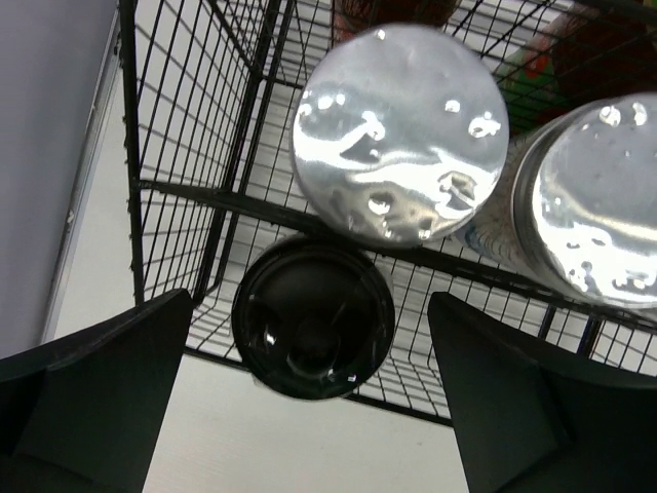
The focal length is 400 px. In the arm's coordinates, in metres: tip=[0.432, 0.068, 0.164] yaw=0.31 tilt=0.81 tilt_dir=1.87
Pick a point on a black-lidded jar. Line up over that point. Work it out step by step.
Black-lidded jar: pixel (313, 316)
Spot straight below the gripper: (309, 298)
Error right in the picture ≈ 0.002 m
Error up in the picture ≈ -0.006 m
Picture right, in the arm's axes = (cos(yaw), sin(yaw)) = (cos(0.31), sin(0.31)) = (0.952, 0.305)
Picture up, in the arm's axes = (-sin(yaw), cos(yaw)) = (-0.305, 0.952)
Move = error right × picture right + error up × picture up = 0.002 × (0.952, 0.305) + (-0.006) × (-0.305, 0.952) = (0.004, -0.005) m
New position = tip + move = (0.432, 0.068) + (0.004, -0.005) = (0.436, 0.063) m
Distance to move = √(0.004² + (-0.005)²) = 0.006 m
Lined up to begin with (within 0.02 m)? 0.006 < 0.02, so yes
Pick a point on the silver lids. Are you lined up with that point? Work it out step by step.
Silver lids: pixel (400, 134)
Spot straight below the gripper: (309, 298)
Error right in the picture ≈ 0.025 m
Error up in the picture ≈ 0.051 m
Picture right, in the arm's axes = (cos(yaw), sin(yaw)) = (cos(0.31), sin(0.31)) = (0.952, 0.305)
Picture up, in the arm's axes = (-sin(yaw), cos(yaw)) = (-0.305, 0.952)
Move = error right × picture right + error up × picture up = 0.025 × (0.952, 0.305) + 0.051 × (-0.305, 0.952) = (0.008, 0.056) m
New position = tip + move = (0.432, 0.068) + (0.008, 0.056) = (0.440, 0.124) m
Distance to move = √(0.008² + 0.056²) = 0.057 m
Lined up (within 0.02 m)? 0.057 ≥ 0.02, so no
